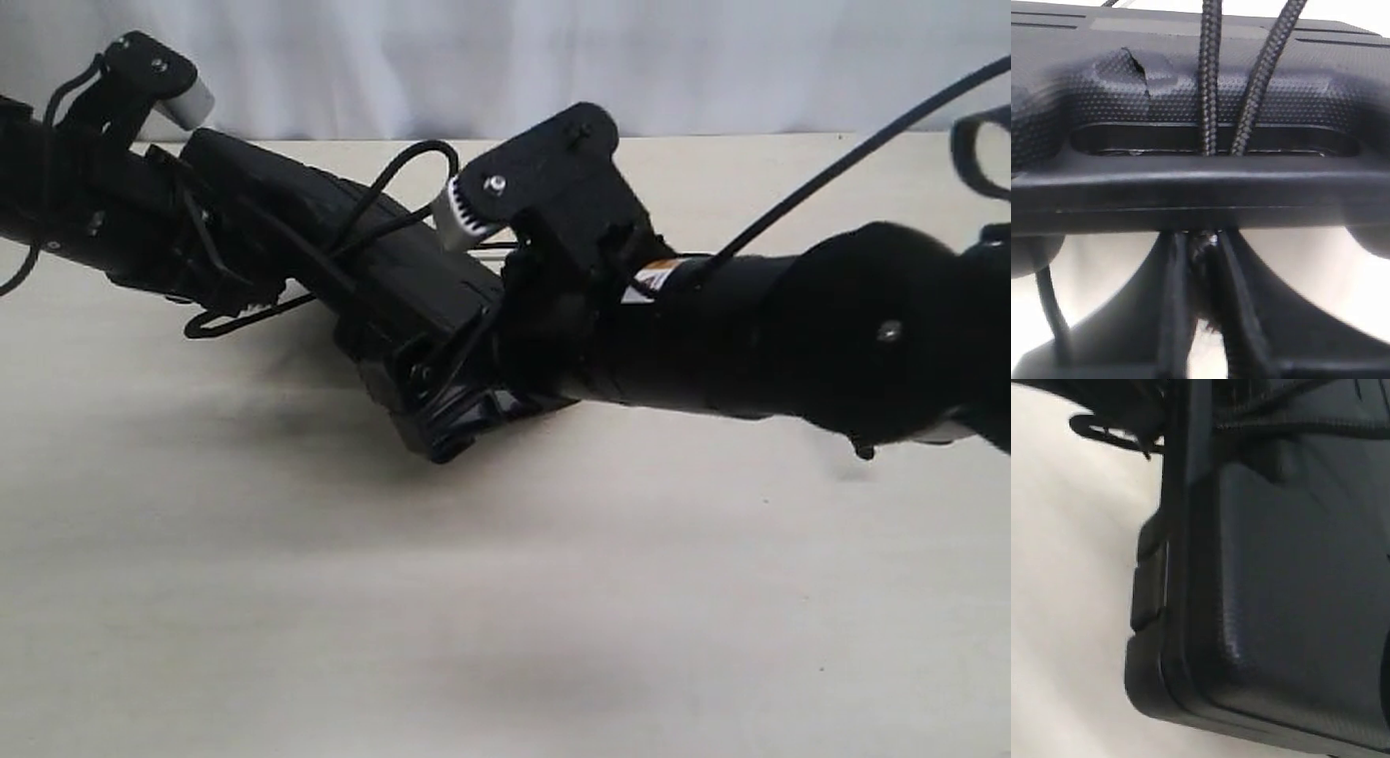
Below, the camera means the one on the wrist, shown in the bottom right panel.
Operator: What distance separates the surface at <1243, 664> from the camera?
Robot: 12.5 centimetres
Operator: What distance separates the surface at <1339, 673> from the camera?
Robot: 14.9 centimetres
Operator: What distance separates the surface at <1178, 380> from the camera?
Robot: 19.2 centimetres
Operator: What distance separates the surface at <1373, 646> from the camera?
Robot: 10.6 centimetres
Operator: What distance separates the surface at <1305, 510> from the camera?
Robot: 16.8 centimetres
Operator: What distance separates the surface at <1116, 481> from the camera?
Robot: 39.2 centimetres
